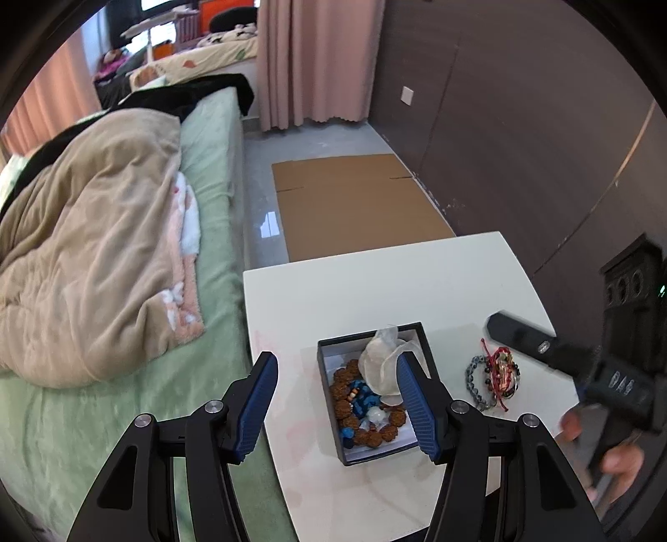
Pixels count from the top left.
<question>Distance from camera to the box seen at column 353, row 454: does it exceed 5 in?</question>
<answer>yes</answer>
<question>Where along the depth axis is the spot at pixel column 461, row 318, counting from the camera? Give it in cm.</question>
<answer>32.1 cm</answer>
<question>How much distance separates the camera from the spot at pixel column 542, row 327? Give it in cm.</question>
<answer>31.4 cm</answer>
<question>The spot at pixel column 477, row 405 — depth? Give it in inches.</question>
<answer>10.3 in</answer>
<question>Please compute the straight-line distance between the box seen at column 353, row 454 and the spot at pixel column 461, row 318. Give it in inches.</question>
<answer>8.8 in</answer>
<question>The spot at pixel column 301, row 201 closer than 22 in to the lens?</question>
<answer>no</answer>
